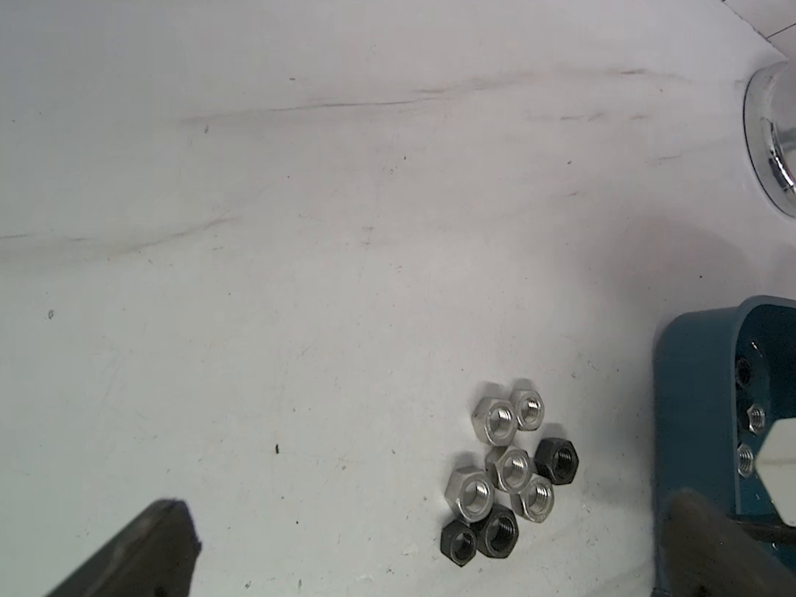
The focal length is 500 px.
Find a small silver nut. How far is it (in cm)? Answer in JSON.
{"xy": [469, 486], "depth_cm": 28.3}
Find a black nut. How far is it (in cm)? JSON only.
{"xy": [558, 461], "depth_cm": 31.5}
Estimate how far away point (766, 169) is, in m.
0.47
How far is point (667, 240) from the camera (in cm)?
39.7
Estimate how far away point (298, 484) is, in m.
0.24
